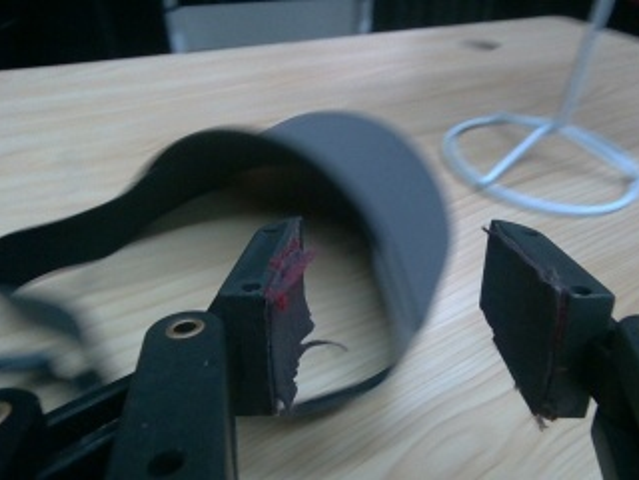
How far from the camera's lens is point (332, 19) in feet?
5.872

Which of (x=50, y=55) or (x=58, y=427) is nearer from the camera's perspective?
(x=58, y=427)

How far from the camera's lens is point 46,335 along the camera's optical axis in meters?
0.191

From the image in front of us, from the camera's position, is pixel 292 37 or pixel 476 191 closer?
pixel 476 191

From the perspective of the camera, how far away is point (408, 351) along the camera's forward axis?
0.580 ft

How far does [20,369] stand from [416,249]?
0.569 feet

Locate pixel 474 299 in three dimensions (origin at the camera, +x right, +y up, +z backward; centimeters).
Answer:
(7.5, -2.8, -20.3)

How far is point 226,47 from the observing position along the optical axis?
1694 millimetres

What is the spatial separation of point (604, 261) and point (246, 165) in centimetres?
20.5

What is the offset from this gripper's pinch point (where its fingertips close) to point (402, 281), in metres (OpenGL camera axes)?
(0.017, -0.010, -0.075)

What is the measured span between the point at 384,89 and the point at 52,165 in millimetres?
278

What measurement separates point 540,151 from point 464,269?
161 mm

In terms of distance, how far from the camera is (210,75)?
16.98 inches

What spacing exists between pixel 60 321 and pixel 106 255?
5.4 centimetres

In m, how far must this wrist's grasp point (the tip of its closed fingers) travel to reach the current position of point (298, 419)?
0.078

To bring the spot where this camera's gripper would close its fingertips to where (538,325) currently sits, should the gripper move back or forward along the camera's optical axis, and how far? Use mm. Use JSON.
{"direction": "back", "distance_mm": 35}

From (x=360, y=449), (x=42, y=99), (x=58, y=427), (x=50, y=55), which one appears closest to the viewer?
(x=58, y=427)

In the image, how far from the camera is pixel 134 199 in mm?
213

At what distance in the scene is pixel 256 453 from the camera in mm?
150

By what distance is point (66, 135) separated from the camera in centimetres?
33.2

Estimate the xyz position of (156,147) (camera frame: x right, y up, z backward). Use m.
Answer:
(-0.115, 0.066, -0.319)

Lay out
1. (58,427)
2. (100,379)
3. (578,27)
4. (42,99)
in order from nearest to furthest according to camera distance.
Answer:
1. (58,427)
2. (100,379)
3. (42,99)
4. (578,27)

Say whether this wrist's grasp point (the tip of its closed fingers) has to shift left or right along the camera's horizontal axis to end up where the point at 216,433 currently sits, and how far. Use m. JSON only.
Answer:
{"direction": "left", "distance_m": 0.031}

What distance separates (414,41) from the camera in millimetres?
542

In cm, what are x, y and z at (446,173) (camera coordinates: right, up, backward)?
(8.8, 4.6, -29.4)

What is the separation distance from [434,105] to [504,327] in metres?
0.331

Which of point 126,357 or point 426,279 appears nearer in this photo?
point 126,357
